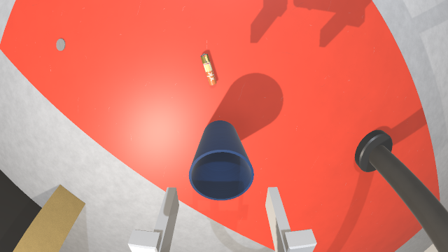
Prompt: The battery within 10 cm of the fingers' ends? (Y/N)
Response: N

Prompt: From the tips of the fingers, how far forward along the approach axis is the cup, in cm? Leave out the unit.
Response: 13.4

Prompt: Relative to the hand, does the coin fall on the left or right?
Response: left

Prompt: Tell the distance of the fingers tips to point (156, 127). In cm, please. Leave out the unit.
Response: 20.5

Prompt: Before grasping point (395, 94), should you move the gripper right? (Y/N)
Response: Y

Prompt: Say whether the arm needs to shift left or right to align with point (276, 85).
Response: right

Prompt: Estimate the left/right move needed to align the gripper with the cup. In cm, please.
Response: left by 0.2

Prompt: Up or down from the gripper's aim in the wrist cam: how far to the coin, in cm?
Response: up by 13.3

